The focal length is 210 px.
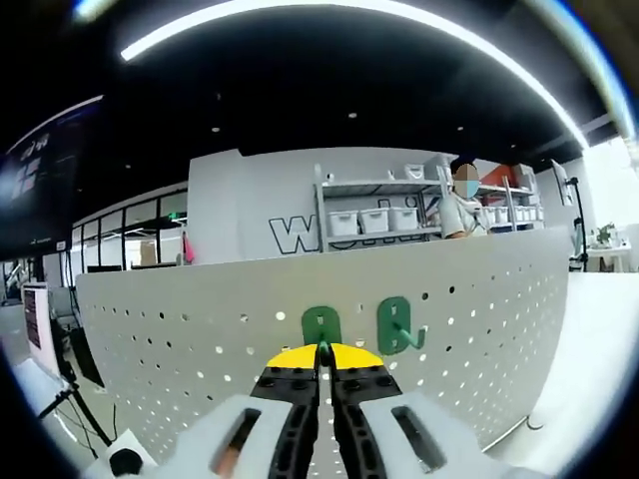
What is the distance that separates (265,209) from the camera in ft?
8.520

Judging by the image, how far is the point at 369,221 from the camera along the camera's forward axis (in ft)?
7.099

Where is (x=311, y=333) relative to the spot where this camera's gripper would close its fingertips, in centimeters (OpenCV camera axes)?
(-0.4, 0.8, 0.7)

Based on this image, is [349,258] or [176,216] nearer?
[349,258]

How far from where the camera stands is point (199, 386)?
0.417 feet

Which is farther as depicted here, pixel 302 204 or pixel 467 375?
pixel 302 204

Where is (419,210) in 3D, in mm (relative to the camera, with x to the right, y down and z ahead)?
(1469, -533, 2887)

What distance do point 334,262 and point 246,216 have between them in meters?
2.634

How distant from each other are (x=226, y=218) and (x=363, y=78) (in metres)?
2.286

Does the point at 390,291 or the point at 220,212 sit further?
the point at 220,212

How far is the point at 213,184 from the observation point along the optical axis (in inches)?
96.81

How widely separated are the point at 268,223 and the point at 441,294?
8.491ft

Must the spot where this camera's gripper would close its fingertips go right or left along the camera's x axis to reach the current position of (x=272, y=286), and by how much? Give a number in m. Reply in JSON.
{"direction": "left", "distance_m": 0.029}

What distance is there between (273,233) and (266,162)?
0.981m

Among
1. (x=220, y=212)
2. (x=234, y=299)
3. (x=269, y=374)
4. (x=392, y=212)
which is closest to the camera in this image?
(x=269, y=374)

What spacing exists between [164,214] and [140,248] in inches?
34.46

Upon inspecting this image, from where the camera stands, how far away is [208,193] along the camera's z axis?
2435 millimetres

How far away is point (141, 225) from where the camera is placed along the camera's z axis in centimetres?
287.5

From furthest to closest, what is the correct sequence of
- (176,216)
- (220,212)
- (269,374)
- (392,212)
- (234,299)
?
1. (176,216)
2. (220,212)
3. (392,212)
4. (234,299)
5. (269,374)

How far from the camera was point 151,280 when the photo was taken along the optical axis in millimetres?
129

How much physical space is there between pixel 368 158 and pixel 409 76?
1341 millimetres

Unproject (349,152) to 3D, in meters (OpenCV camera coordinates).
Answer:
(0.397, -1.301, 2.723)

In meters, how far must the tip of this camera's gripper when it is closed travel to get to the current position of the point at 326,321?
0.010

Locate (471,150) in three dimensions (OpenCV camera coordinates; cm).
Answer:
(267.3, -170.0, 276.9)

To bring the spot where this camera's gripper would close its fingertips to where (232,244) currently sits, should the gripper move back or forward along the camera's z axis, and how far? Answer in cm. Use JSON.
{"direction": "forward", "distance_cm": 230.2}

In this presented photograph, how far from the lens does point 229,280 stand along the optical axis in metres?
0.131

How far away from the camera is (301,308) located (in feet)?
0.435
